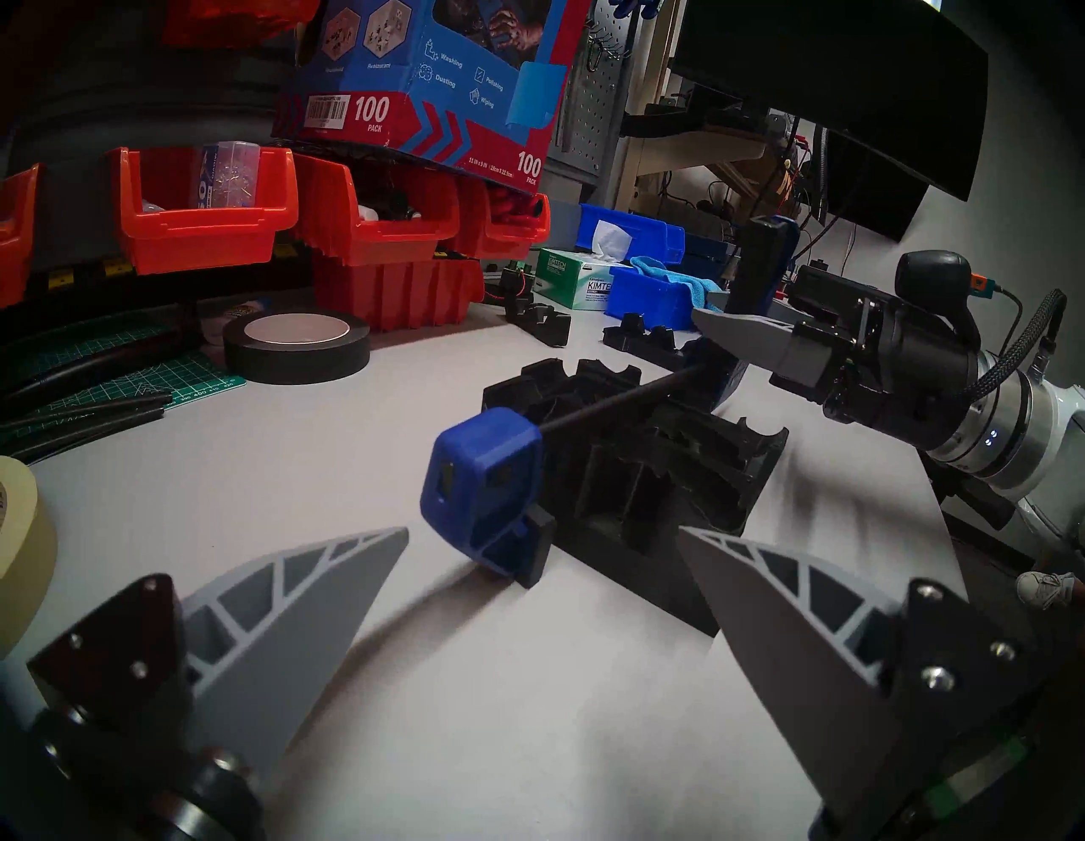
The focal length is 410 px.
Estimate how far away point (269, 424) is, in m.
0.232
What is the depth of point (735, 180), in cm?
139.9
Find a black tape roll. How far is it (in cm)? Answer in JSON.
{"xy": [299, 346], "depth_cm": 27.6}
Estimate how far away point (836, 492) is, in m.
0.285
